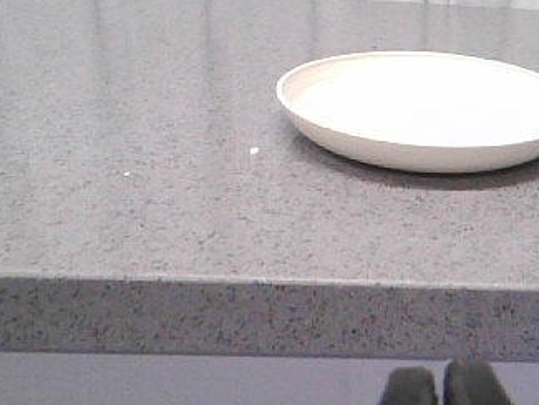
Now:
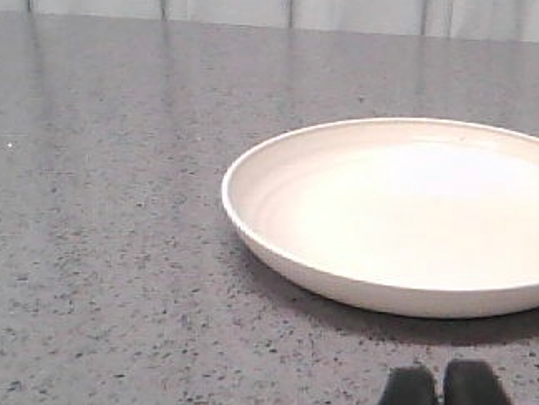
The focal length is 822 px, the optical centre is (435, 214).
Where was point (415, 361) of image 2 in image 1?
[417, 196]
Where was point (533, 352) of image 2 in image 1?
[500, 194]
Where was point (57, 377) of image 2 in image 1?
[176, 198]
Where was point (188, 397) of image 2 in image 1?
[265, 210]
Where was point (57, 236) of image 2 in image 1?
[156, 127]
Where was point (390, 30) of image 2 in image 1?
out of view
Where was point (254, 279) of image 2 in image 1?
[302, 153]
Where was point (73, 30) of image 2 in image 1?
out of view
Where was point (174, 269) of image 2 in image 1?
[244, 146]
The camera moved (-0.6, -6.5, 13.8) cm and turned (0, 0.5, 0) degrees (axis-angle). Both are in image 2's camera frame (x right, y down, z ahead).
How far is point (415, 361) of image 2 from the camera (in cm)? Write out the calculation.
Match in image 1: (417, 196)
Lens distortion: small
Corrected for the turn = (417, 196) rotated by (0, -0.5, 0) degrees = (410, 196)
Shift in y = 196 - 361 = -165 px
Pixels from centre = 196 - 214 = -18 px
Depth = (focal length × move down - pixels from centre × move ahead) / shift = (822 × (-6.5) - (-18) × 13.8) / (-165) = (-5343 - (-248.4)) / (-165) = -5094.6 / (-165) = 30.9 cm
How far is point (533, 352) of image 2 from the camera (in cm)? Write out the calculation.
Match in image 1: (500, 194)
Lens distortion: small
Corrected for the turn = (500, 194) rotated by (0, -0.5, 0) degrees = (493, 194)
Shift in y = 194 - 352 = -158 px
Pixels from centre = 194 - 214 = -20 px
Depth = (focal length × move down - pixels from centre × move ahead) / shift = (822 × (-6.5) - (-20) × 13.8) / (-158) = (-5343 - (-276)) / (-158) = -5067 / (-158) = 32.1 cm
